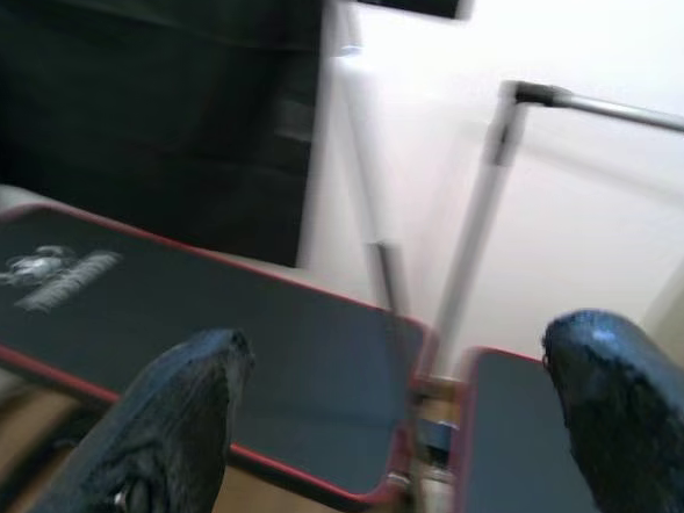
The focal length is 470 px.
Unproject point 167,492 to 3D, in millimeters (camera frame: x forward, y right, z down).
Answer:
(70, -26, 35)

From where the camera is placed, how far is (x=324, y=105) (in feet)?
2.386

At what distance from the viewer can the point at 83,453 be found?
0.065 metres

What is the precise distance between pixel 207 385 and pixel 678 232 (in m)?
0.951

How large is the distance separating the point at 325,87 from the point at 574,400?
692mm

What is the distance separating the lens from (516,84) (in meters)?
0.603

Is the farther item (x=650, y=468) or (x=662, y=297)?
(x=662, y=297)

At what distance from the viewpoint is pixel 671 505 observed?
2.75 inches

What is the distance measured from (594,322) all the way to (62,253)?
75.0cm

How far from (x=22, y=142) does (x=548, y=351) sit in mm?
1007

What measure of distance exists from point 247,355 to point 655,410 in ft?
0.239

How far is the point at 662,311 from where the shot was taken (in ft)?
3.070

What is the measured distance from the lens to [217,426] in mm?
85

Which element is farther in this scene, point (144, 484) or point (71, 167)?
point (71, 167)

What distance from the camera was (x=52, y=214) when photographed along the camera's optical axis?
2.516 ft

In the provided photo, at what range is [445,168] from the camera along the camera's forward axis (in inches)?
29.99

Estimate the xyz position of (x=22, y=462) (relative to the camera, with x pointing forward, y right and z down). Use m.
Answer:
(0.846, -0.563, 0.364)

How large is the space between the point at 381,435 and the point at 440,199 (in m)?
0.411

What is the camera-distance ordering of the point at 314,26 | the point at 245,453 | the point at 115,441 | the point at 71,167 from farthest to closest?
the point at 71,167
the point at 314,26
the point at 245,453
the point at 115,441

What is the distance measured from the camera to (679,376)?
0.071m

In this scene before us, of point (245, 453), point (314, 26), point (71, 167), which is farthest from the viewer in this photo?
point (71, 167)

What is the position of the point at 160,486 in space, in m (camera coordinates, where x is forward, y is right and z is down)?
(0.069, -0.026, 0.033)

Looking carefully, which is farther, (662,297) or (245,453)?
(662,297)
